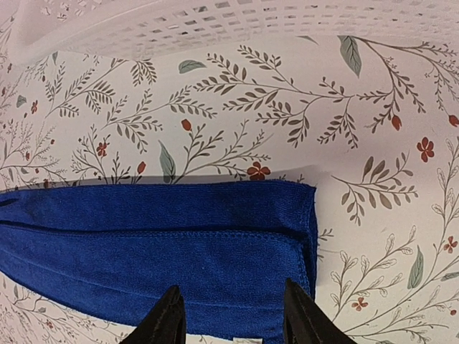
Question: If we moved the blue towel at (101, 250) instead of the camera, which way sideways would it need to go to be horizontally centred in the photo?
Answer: Right.

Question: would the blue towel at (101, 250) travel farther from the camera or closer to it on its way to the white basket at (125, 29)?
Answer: Closer.

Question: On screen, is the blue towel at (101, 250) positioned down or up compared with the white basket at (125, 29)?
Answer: Down.

